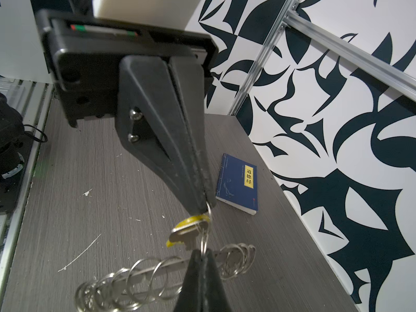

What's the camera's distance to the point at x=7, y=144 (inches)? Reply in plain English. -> I'd estimate 12.3 in.
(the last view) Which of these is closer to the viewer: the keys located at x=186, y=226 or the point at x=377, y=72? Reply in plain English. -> Going with the keys located at x=186, y=226.
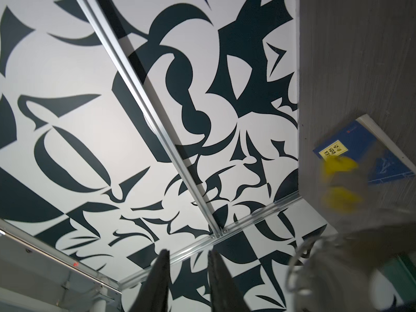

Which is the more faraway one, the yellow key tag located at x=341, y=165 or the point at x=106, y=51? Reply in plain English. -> Probably the yellow key tag located at x=341, y=165.
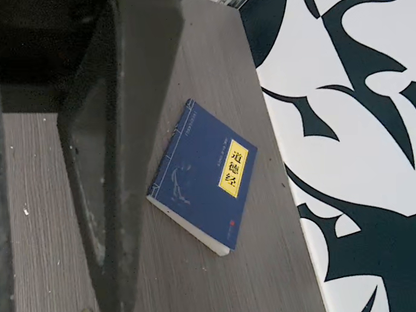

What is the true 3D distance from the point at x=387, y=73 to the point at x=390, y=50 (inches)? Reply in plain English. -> They're about 1.2 in apart.
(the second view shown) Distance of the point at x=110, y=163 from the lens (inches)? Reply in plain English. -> Estimated at 19.0 in.
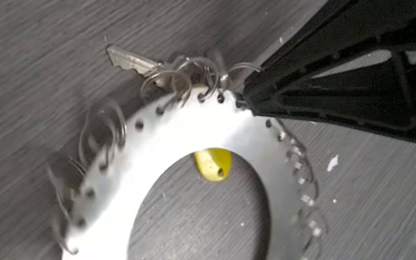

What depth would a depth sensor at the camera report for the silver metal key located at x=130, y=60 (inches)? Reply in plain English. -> Around 6.5 in.
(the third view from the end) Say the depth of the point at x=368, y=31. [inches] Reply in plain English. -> Maybe 12.7 in.
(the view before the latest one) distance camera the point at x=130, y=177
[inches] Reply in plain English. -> The camera is 4.1 in from the point at x=130, y=177.
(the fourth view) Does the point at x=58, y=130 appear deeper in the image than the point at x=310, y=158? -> No
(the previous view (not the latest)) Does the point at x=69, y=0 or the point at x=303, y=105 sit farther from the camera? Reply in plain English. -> The point at x=303, y=105 is further.
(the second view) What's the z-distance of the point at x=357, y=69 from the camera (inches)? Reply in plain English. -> It's about 14.4 in away.
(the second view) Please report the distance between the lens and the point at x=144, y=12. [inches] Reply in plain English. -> Estimated at 14.0 in.
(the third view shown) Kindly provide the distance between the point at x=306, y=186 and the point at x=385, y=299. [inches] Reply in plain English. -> Estimated: 7.4 in.
